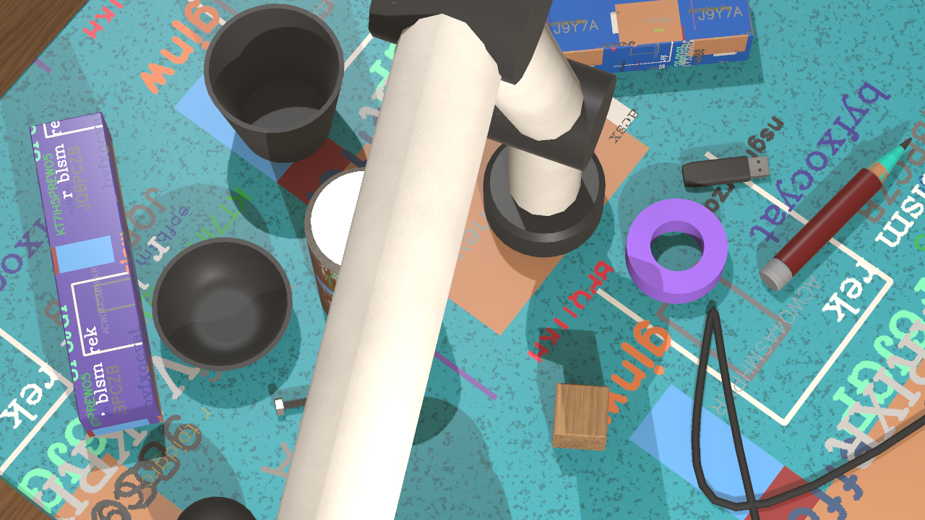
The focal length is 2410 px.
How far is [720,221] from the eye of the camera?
1.453m

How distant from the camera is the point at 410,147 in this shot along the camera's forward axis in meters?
0.906

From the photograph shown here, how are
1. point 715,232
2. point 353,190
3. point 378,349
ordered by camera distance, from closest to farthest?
point 378,349
point 353,190
point 715,232

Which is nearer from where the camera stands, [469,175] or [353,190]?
[469,175]

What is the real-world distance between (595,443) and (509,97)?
0.344m

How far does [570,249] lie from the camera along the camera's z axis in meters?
1.441

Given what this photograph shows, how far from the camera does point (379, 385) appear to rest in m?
0.887

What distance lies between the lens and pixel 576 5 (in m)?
1.460

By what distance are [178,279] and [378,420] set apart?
1.848ft

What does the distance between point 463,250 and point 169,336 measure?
7.22 inches

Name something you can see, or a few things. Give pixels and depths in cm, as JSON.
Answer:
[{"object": "cube", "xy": [580, 417], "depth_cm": 138.3}]

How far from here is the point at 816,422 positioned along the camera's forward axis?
1412mm

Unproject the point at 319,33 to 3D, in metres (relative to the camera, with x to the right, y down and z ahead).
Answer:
(-0.084, -0.134, 1.423)

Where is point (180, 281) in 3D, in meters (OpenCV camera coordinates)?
(-0.167, 0.013, 1.430)

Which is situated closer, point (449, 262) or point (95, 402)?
point (449, 262)

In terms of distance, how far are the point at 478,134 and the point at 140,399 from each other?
51.8cm

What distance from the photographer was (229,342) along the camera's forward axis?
4.688ft

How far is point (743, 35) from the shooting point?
1452 mm
